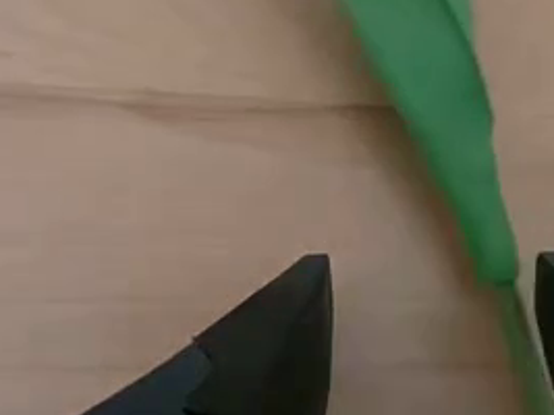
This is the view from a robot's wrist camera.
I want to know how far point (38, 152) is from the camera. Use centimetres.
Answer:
Around 12 cm.
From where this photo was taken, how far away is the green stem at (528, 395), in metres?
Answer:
Somewhere near 0.12 m.
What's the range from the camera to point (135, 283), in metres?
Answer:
Estimated at 0.12 m.
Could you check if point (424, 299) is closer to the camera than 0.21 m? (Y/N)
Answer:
Y
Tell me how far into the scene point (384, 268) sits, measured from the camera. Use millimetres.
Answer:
Estimated at 120 mm.
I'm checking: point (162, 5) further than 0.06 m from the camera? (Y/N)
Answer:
Y
